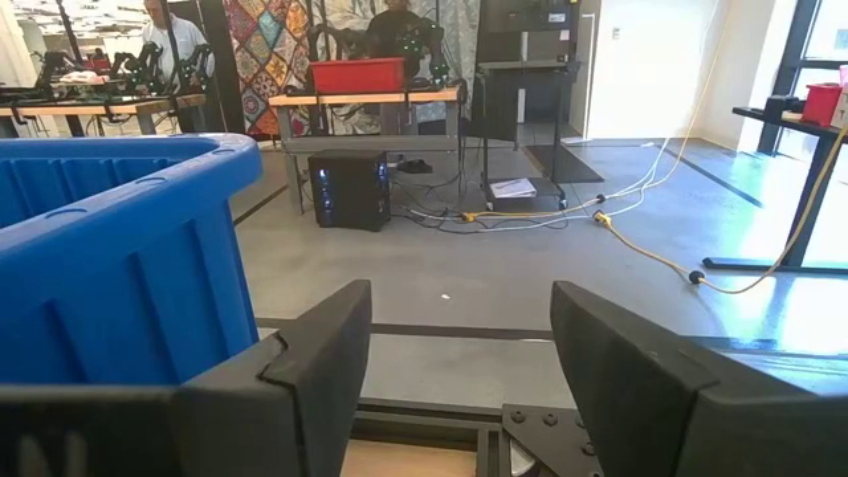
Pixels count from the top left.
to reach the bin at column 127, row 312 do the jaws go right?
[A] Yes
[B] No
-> B
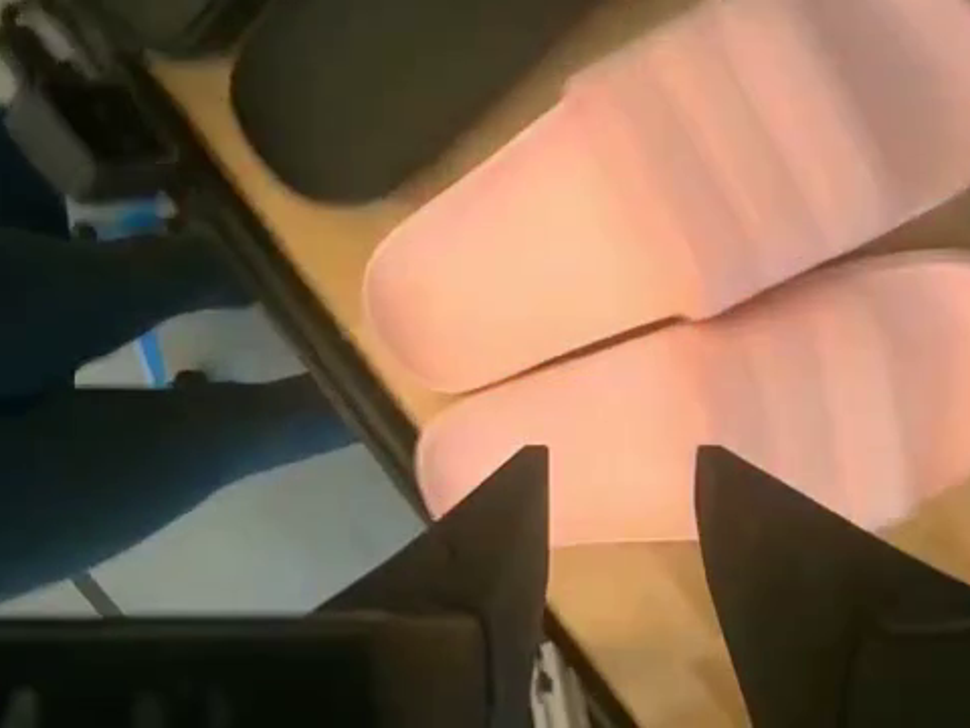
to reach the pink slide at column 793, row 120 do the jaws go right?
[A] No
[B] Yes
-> B
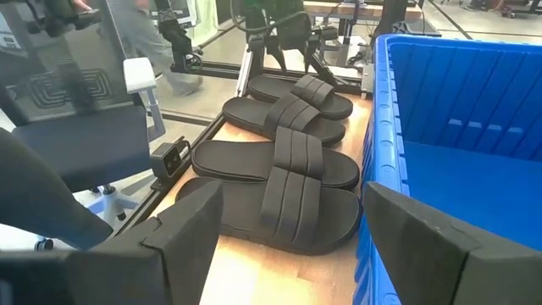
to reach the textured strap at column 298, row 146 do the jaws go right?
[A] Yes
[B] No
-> A
